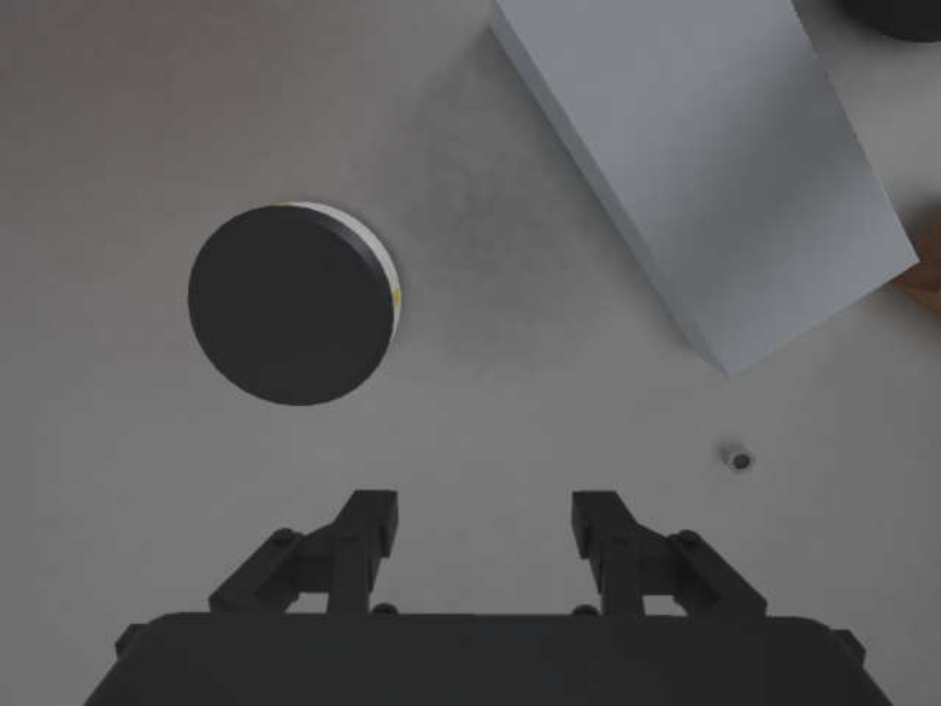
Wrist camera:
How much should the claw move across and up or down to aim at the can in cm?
7.7 cm left and 3.7 cm up.
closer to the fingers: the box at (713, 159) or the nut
Should be the box.
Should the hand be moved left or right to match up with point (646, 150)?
Looks like right.
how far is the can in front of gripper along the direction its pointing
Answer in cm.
About 9.3 cm along the axis.
